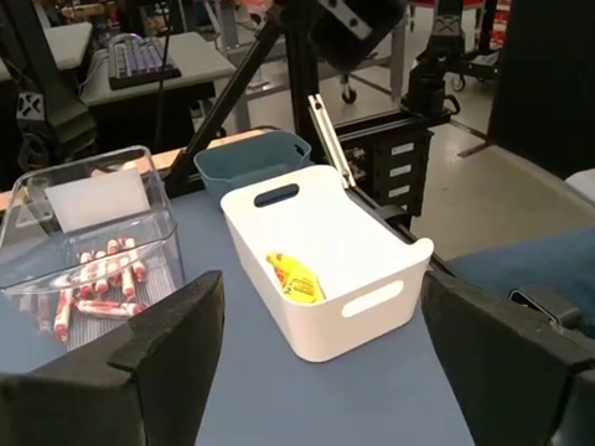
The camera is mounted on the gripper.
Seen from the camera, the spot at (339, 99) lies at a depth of 315.6 cm.
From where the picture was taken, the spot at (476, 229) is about 178.4 cm away.
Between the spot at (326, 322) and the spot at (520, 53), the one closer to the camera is the spot at (326, 322).
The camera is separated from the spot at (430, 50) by 66.5 cm.
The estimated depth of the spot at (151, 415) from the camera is 6.3 cm.
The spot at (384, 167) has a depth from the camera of 72.3 cm.
